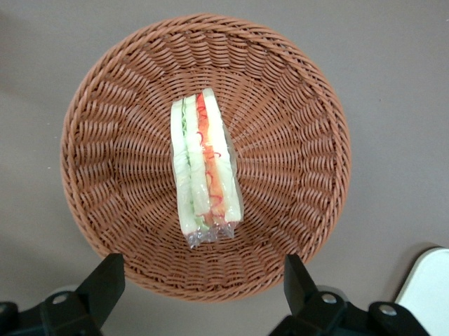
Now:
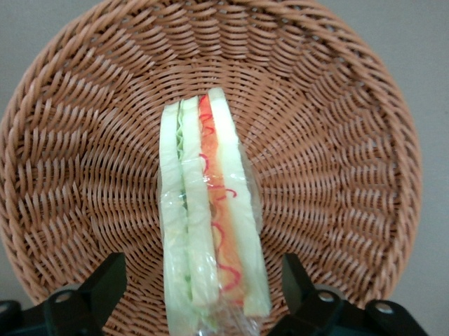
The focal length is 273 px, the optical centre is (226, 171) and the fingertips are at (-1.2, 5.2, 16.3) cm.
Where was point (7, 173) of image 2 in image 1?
[69, 150]
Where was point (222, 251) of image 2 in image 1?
[211, 187]
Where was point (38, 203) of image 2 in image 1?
[87, 172]
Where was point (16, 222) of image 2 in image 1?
[75, 184]
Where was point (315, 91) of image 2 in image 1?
[279, 88]
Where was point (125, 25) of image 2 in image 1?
[145, 48]
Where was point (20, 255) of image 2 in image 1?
[78, 207]
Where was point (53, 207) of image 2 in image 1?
[97, 176]
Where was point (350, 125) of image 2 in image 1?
[303, 111]
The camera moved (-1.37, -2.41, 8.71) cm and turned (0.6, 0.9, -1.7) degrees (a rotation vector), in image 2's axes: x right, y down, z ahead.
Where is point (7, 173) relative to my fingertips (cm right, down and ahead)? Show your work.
In image 1: (69, 150)
Lens distortion: small
Corrected for the turn = (69, 150) rotated by (-0.6, -0.9, 1.7) degrees = (64, 148)
Shift in x = 64 − 7 = 57 px
Pixels from centre = 64 − 226 = -162 px
Depth = (focal length × move right − pixels from centre × move ahead) ÷ shift = (273 × (-1.37) − (-162) × 8.71) ÷ 57 = (-374.01 − (-1411.02)) ÷ 57 = 1037.01 ÷ 57 = 18.2 cm
Right of the camera = (x − centre x) × depth ÷ focal length = (7 − 226) × 18.2 ÷ 273 = -14.6 cm
Down from the camera = (y − centre y) × depth ÷ focal length = (173 − 171) × 18.2 ÷ 273 = 0.1 cm
Offset = (right, down, depth) − fingertips = (-14.6, 0.1, 18.2) − (-1.2, 5.2, 16.3) = (-13.4, -5.1, 1.9) cm
Between the fingers? no
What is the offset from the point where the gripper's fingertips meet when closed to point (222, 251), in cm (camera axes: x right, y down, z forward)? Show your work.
In image 1: (211, 187)
Lens distortion: small
Corrected for the turn = (211, 187) rotated by (-0.6, -0.9, 1.7) degrees = (206, 189)
Shift in y = 189 − 251 = -62 px
Pixels from centre = 189 − 171 = 18 px
Depth = (focal length × move down − pixels from centre × move ahead) ÷ shift = (273 × (-2.41) − 18 × 8.71) ÷ (-62) = (-657.93 − 156.78) ÷ (-62) = -814.71 ÷ (-62) = 13.1 cm
Right of the camera = (x − centre x) × depth ÷ focal length = (222 − 226) × 13.1 ÷ 273 = -0.2 cm
Down from the camera = (y − centre y) × depth ÷ focal length = (251 − 171) × 13.1 ÷ 273 = 3.8 cm
Offset = (right, down, depth) − fingertips = (-0.2, 3.8, 13.1) − (-1.2, 5.2, 16.3) = (1.0, -1.4, -3.2) cm
Between the fingers? no
